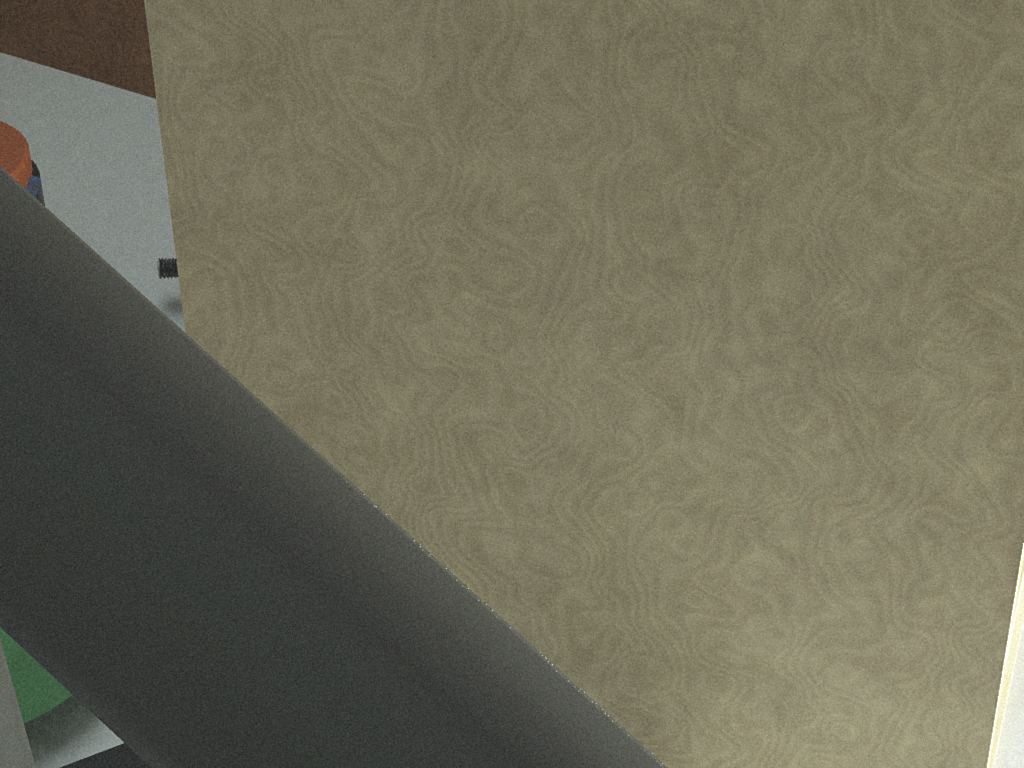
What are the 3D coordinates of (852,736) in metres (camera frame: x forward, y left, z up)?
(0.972, -0.131, -0.136)

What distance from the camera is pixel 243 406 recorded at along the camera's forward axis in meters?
0.546

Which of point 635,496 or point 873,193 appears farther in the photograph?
point 635,496

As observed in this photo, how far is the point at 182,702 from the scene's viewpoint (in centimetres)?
52.1

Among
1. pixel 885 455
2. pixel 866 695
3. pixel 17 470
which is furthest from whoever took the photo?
pixel 866 695

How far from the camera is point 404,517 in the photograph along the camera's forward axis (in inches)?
38.12

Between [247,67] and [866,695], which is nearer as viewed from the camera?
[247,67]

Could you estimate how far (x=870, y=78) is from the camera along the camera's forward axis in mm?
783

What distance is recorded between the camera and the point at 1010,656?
114.8cm

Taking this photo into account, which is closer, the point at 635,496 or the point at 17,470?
the point at 17,470

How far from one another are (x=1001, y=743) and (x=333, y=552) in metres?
0.665

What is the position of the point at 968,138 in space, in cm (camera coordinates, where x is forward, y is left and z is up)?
(78.7, -14.2, 7.6)

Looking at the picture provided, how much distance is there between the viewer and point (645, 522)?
932 mm

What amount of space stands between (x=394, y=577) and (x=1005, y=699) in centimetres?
65.4

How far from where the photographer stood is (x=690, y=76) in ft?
2.632

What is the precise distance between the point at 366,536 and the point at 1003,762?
64.9cm

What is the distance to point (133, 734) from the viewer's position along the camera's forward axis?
53.6 centimetres

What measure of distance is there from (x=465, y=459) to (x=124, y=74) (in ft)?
5.133

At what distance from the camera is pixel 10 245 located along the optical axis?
540mm

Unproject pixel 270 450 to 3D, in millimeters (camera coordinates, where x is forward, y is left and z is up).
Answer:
(538, 51, -14)

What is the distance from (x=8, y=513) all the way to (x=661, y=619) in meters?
0.470

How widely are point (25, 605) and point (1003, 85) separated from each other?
374 mm

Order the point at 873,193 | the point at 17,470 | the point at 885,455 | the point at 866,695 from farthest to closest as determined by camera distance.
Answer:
the point at 866,695
the point at 885,455
the point at 873,193
the point at 17,470
